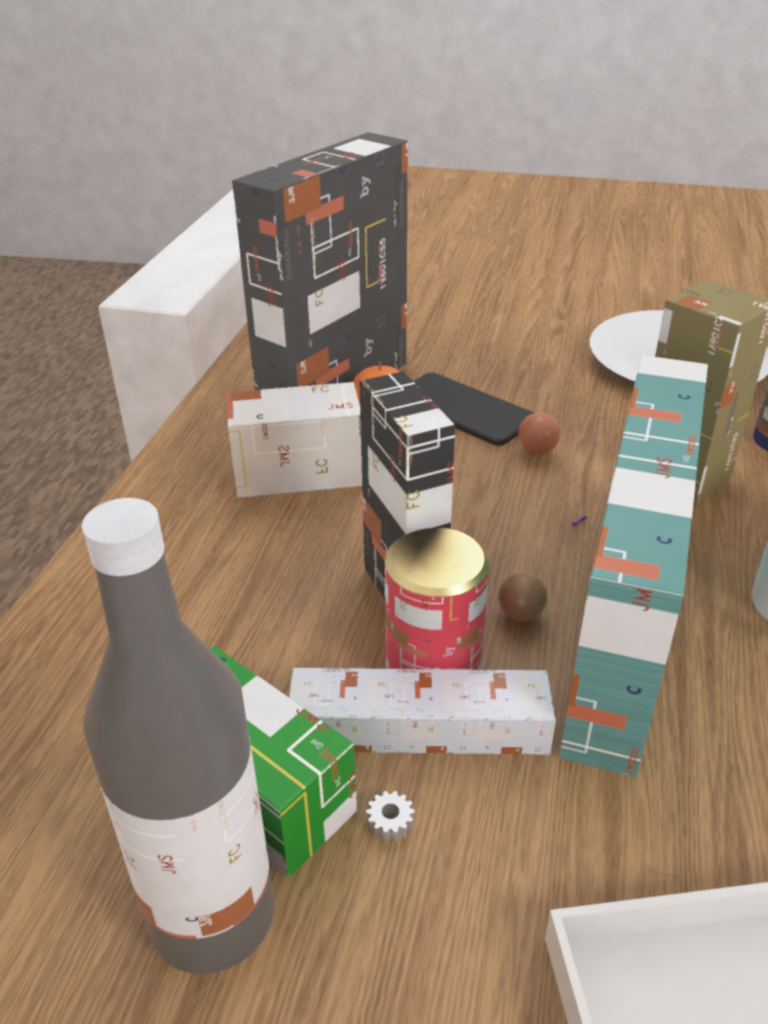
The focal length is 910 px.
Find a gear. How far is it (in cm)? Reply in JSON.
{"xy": [390, 825], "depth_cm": 58.5}
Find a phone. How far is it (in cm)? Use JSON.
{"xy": [474, 409], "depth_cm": 100.0}
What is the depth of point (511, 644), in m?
0.728
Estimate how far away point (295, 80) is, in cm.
321.7
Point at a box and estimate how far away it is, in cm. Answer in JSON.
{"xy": [431, 708], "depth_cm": 62.8}
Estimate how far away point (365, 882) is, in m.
0.567
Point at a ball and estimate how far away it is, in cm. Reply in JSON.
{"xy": [539, 433], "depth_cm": 91.4}
